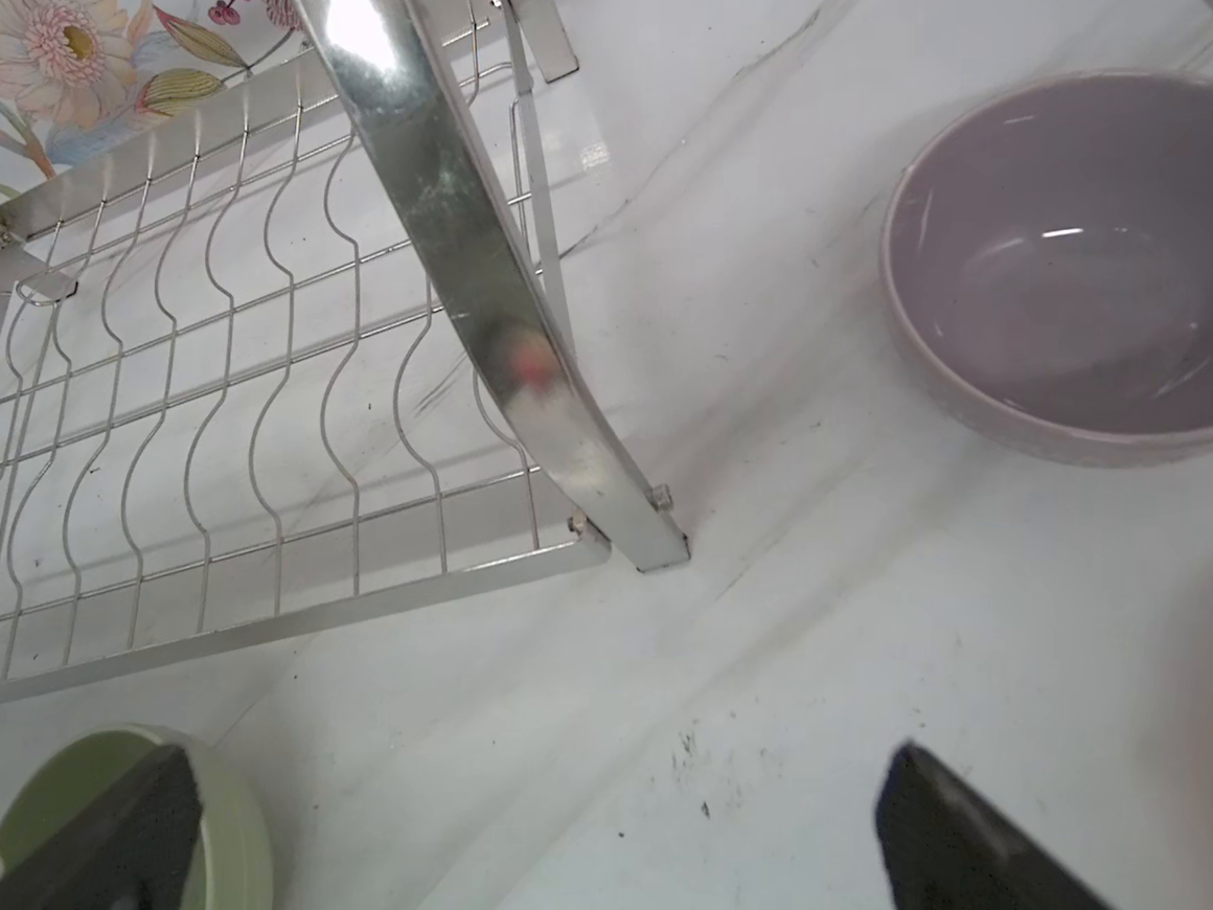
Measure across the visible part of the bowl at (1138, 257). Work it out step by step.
Real span ~ 11.5 cm
Opposite edges: (1100, 73), (1177, 458)
Span in pixels = sqrt((1177 - 1100)**2 + (458 - 73)**2) = 393 px
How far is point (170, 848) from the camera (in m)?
0.089
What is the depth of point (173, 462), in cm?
39.2
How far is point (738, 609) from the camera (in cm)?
25.6
